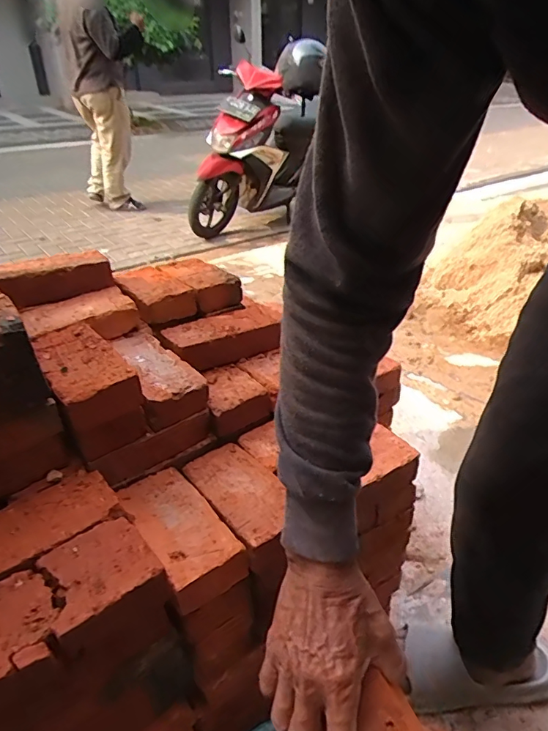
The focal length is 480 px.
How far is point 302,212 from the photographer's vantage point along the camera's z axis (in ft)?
1.051

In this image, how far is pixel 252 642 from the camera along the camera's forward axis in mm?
533

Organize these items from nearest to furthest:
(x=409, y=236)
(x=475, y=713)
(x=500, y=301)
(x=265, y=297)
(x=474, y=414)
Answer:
(x=409, y=236), (x=475, y=713), (x=474, y=414), (x=500, y=301), (x=265, y=297)

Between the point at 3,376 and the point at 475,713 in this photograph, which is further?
the point at 475,713

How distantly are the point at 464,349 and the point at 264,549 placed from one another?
50.32 inches

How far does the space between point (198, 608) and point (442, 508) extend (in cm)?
69.3

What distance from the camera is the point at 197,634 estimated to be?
0.473m

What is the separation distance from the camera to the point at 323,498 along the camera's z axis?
0.364 meters

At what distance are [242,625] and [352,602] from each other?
0.629 ft

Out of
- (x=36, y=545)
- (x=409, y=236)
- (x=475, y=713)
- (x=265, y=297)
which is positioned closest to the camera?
(x=409, y=236)

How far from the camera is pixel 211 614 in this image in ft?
1.546

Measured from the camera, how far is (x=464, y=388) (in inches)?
54.14

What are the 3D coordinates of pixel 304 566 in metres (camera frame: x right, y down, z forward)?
(0.024, 0.161, 0.385)

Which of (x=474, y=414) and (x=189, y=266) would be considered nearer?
(x=189, y=266)

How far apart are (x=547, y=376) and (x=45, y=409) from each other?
0.458 meters

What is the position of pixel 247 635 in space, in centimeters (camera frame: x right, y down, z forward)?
(-2.9, 29.3, 52.3)

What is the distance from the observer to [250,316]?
0.735m

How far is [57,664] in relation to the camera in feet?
1.188

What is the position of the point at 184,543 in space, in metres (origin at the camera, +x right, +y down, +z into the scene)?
(-0.088, 0.177, 0.477)

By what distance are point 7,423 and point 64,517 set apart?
0.332 feet

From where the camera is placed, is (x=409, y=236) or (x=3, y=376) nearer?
(x=409, y=236)

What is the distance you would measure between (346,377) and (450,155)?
15.6cm

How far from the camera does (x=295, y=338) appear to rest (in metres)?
0.344
